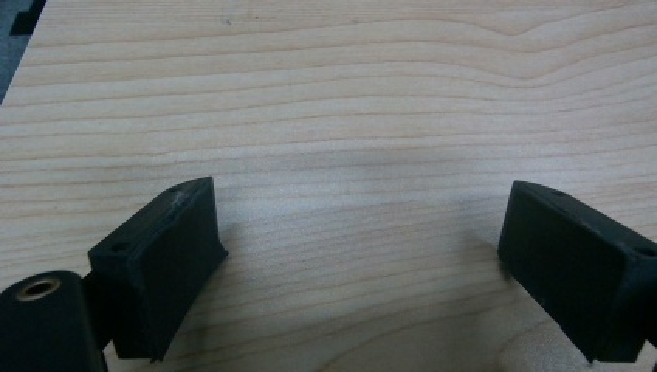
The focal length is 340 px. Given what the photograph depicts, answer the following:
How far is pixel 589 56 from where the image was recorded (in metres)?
0.137

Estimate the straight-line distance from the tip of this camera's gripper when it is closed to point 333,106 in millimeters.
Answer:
39

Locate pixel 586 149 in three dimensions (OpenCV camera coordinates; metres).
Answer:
(0.091, -0.013, 0.117)

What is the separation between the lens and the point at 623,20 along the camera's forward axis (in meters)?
0.146

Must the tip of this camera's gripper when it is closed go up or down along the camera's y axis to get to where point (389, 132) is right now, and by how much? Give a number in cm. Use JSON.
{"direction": "up", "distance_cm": 2.7}

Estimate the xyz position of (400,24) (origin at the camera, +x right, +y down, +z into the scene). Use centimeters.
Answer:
(3.1, -7.0, 14.4)

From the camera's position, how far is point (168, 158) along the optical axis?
11.4 cm

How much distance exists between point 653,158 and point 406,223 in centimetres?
9.1

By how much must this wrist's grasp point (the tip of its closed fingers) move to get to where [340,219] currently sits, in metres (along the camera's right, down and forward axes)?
(-0.006, 0.003, -0.008)

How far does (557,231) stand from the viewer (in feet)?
0.225

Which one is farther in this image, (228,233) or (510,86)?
(510,86)

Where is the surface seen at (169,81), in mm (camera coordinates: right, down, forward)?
(-61, -40, 129)

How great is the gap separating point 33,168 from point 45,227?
0.024 metres

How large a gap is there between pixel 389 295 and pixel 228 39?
0.384ft

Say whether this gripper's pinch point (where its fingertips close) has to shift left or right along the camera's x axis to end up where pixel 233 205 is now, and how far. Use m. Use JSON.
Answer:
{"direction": "left", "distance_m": 0.040}

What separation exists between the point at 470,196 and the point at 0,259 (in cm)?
14.5

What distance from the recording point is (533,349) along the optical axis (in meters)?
0.089

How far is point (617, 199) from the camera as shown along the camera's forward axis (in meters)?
0.109

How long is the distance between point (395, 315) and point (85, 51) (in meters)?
0.154

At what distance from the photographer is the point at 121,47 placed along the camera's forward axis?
0.136m

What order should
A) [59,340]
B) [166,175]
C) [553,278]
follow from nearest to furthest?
[59,340], [553,278], [166,175]

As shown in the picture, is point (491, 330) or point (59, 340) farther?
point (491, 330)

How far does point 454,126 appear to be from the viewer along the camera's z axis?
0.121 m

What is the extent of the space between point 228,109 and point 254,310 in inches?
2.82

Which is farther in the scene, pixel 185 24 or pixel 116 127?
pixel 185 24

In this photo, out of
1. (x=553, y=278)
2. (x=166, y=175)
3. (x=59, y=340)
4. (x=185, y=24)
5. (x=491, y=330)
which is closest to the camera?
(x=59, y=340)

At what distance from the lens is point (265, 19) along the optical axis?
0.144 m
